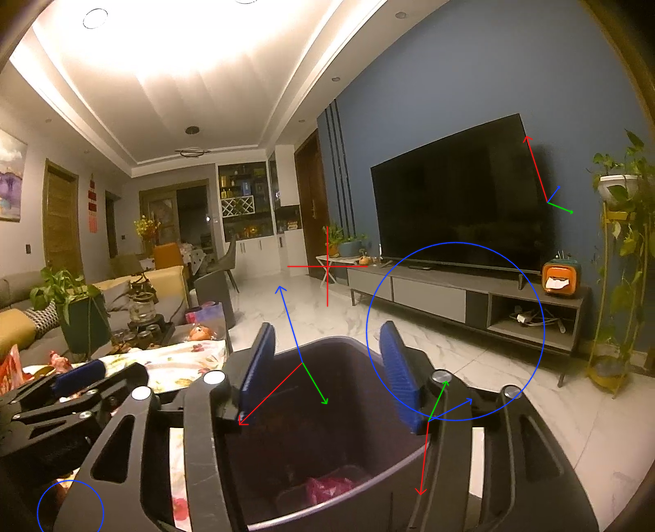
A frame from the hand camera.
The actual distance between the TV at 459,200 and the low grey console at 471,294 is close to 0.60 metres.
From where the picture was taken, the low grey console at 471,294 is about 1.15 metres away.
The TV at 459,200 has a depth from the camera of 1.37 metres.
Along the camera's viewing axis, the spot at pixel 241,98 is 2.63 metres out.
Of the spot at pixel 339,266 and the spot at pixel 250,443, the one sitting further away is the spot at pixel 339,266.
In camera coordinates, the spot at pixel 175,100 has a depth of 2.18 metres.
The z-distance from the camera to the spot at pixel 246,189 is 4.71 metres.
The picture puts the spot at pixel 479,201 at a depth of 1.24 metres.
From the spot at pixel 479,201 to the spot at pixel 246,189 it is 4.44 metres.
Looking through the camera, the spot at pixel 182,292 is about 1.88 metres away.
